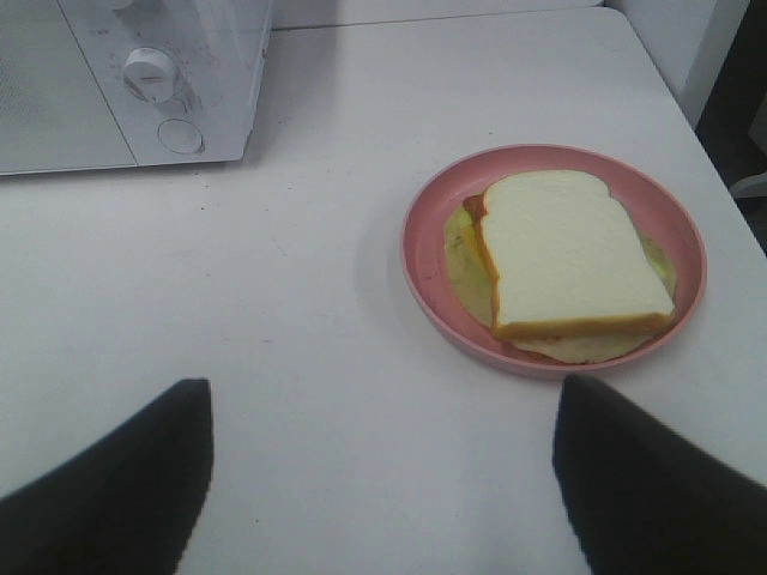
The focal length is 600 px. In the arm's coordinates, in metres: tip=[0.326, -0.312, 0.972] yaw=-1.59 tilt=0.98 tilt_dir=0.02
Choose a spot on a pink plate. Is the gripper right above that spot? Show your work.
Pink plate: at (426, 268)
Going straight down, the gripper lands: below the image
Offset right in the image ≈ 0.023 m
Offset up in the image ≈ 0.206 m
Image right, in the arm's axes = (cos(yaw), sin(yaw)) = (cos(-1.59), sin(-1.59)) = (-0.019, -1.000)
Image up, in the arm's axes = (-sin(yaw), cos(yaw)) = (1.000, -0.019)
Move = offset right × image right + offset up × image up = 0.023 × (-0.019, -1.000) + 0.206 × (1.000, -0.019) = (0.206, -0.027) m
Target = tip + move = (0.326, -0.312) + (0.206, -0.027) = (0.532, -0.339) m
Length of the move = √(0.206² + (-0.027)²) = 0.208 m
Lined up (within 0.02 m)? 0.208 ≥ 0.02, so no
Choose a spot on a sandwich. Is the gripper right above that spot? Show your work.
Sandwich: at (569, 259)
Going straight down, the gripper lands: below the image
Offset right in the image ≈ 0.115 m
Offset up in the image ≈ 0.183 m
Image right, in the arm's axes = (cos(yaw), sin(yaw)) = (cos(-1.59), sin(-1.59)) = (-0.019, -1.000)
Image up, in the arm's axes = (-sin(yaw), cos(yaw)) = (1.000, -0.019)
Move = offset right × image right + offset up × image up = 0.115 × (-0.019, -1.000) + 0.183 × (1.000, -0.019) = (0.181, -0.118) m
Target = tip + move = (0.326, -0.312) + (0.181, -0.118) = (0.507, -0.430) m
Length of the move = √(0.181² + (-0.118)²) = 0.216 m
Lined up (within 0.02 m)? 0.216 ≥ 0.02, so no
